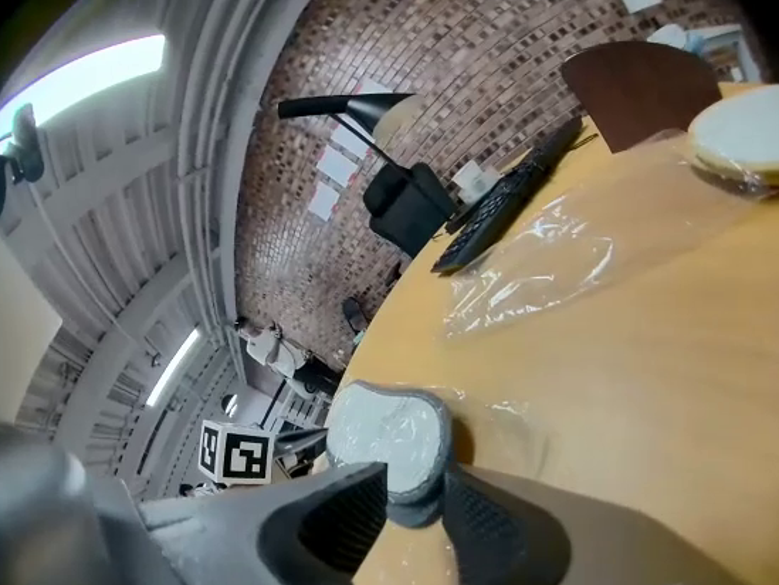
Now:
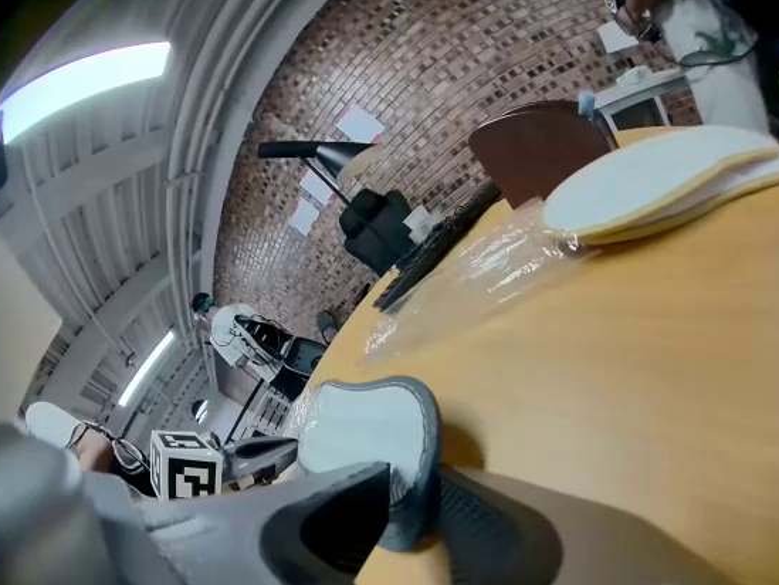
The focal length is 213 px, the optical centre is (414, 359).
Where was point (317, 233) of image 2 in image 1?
[338, 217]
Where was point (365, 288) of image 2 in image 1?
[395, 270]
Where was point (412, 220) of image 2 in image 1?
[462, 178]
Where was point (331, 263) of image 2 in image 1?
[354, 247]
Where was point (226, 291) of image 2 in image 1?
[248, 286]
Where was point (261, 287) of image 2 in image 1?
[284, 278]
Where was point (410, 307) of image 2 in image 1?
[506, 260]
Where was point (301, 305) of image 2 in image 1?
[326, 294]
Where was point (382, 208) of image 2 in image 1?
[406, 183]
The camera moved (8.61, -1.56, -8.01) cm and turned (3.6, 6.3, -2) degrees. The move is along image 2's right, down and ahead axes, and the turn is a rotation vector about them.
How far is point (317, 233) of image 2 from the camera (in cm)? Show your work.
Match in image 1: (338, 217)
Lens distortion: too large to triangulate
Depth ≈ 165.7 cm
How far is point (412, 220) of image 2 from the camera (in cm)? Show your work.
Match in image 1: (462, 178)
Lens distortion: too large to triangulate
Depth ≈ 52.4 cm
